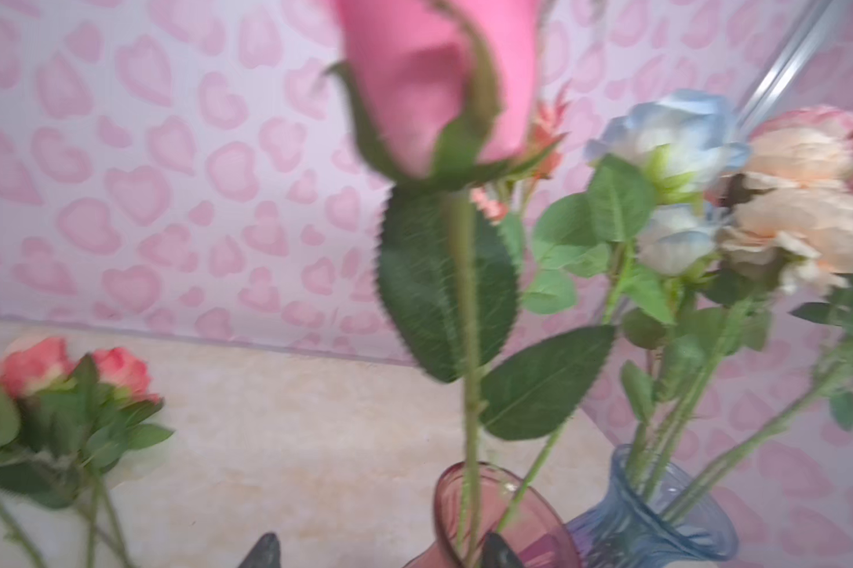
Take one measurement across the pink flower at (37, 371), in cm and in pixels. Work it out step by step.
Physical size ≈ 4.5 cm
Edges: (28, 348), (44, 387)
Apparent size = √((44 − 28)² + (387 − 348)²) = 42 px
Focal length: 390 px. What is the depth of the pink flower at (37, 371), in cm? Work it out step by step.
Depth = focal length × physical size ÷ apparent size = 390 × 4.5 ÷ 42 = 41.8 cm
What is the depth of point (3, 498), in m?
0.353
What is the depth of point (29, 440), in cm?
38.4
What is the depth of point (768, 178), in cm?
28.0
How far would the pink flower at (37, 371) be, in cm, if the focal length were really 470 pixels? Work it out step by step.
Depth = focal length × physical size ÷ apparent size = 470 × 4.5 ÷ 42 = 50.4 cm
